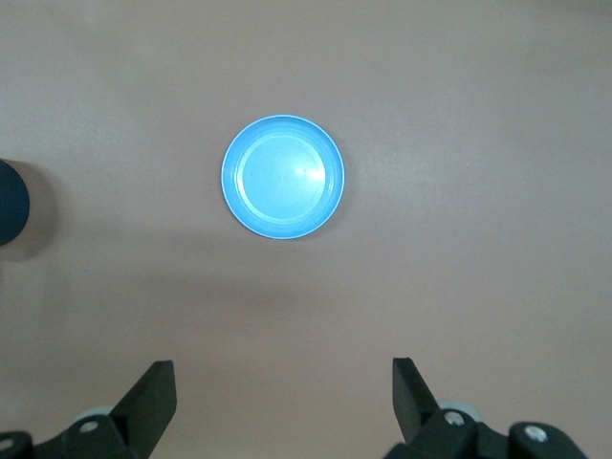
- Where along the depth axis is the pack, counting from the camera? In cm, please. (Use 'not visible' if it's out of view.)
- not visible
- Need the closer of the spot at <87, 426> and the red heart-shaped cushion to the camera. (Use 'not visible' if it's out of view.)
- not visible
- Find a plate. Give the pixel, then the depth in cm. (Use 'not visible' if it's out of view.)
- <283, 177>, 60.8 centimeters
